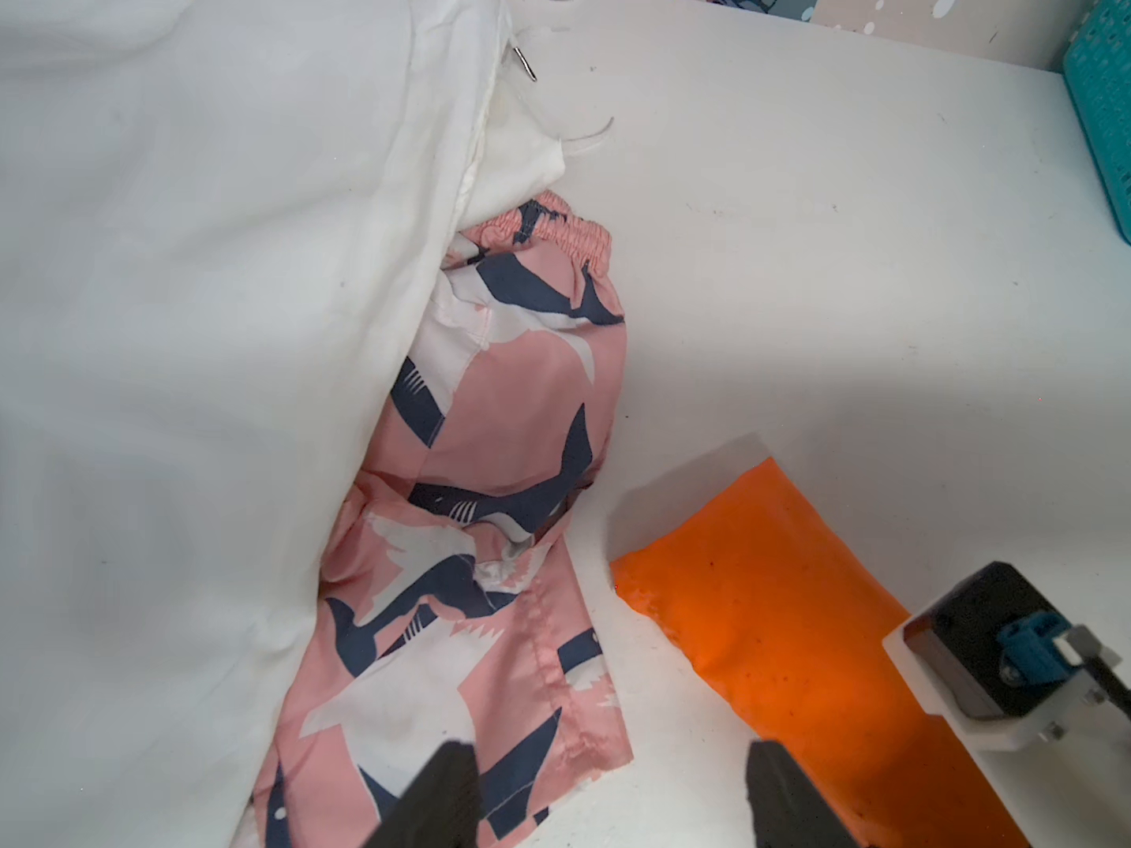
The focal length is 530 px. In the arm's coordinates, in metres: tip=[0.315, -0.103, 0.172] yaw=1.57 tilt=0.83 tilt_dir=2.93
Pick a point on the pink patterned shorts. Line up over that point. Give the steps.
Pink patterned shorts: at (492, 492)
Where the gripper would land: (544, 707)
Error right in the picture ≈ -0.028 m
Error up in the picture ≈ 0.085 m
Picture right, in the arm's axes = (cos(yaw), sin(yaw)) = (cos(1.57), sin(1.57)) = (0.001, 1.000)
Picture up, in the arm's axes = (-sin(yaw), cos(yaw)) = (-1.000, 0.001)
Move = error right * picture right + error up * picture up = -0.028 * (0.001, 1.000) + 0.085 * (-1.000, 0.001) = (-0.085, -0.028) m
New position = tip + move = (0.315, -0.103) + (-0.085, -0.028) = (0.230, -0.131) m
Distance to move = sqrt((-0.085)^2 + (-0.028)^2) = 0.089 m
Already lined up (within 0.02 m)? 0.089 >= 0.02, so no
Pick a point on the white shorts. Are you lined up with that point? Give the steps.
White shorts: at (114, 409)
Where the gripper would land: (544, 707)
Error right in the picture ≈ -0.169 m
Error up in the picture ≈ 0.102 m
Picture right, in the arm's axes = (cos(yaw), sin(yaw)) = (cos(1.57), sin(1.57)) = (0.001, 1.000)
Picture up, in the arm's axes = (-sin(yaw), cos(yaw)) = (-1.000, 0.001)
Move = error right * picture right + error up * picture up = -0.169 * (0.001, 1.000) + 0.102 * (-1.000, 0.001) = (-0.102, -0.169) m
New position = tip + move = (0.315, -0.103) + (-0.102, -0.169) = (0.213, -0.272) m
Distance to move = sqrt((-0.102)^2 + (-0.169)^2) = 0.197 m
Lined up (within 0.02 m)? 0.197 >= 0.02, so no
